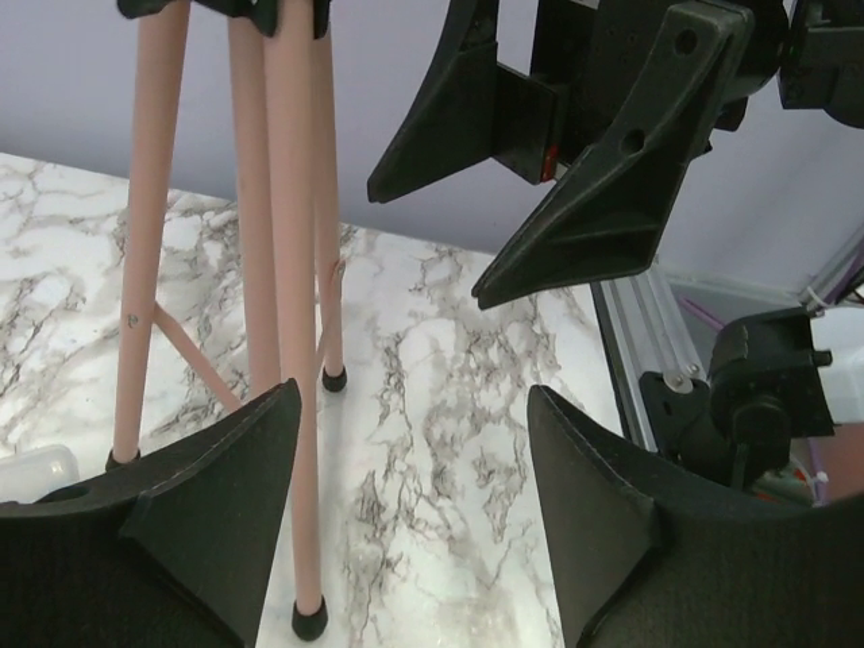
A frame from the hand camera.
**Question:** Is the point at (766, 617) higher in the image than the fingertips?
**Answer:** No

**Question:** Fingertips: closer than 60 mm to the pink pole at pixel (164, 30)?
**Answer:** No

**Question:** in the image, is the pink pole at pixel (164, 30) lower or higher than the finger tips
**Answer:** Higher

